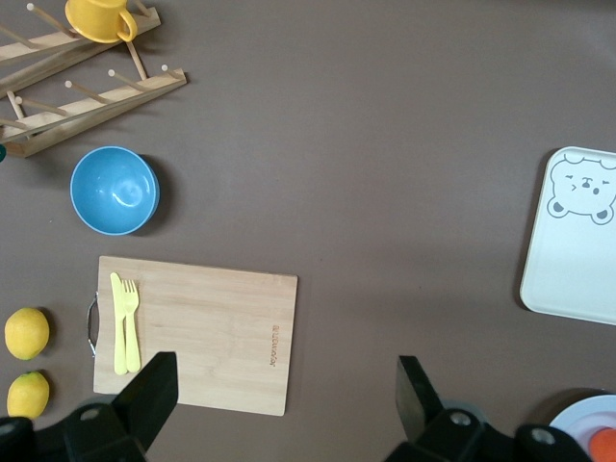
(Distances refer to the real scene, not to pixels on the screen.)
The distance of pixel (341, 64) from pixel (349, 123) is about 3.7 inches.
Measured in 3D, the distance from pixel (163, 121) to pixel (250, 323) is 14.2 inches.
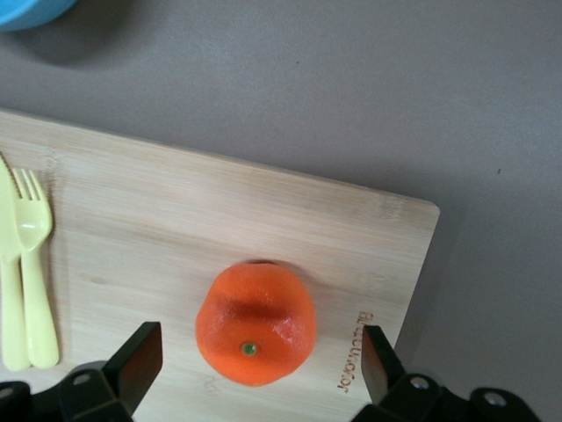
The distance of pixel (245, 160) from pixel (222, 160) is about 0.7 inches.
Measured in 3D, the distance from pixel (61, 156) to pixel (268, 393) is 9.0 inches.
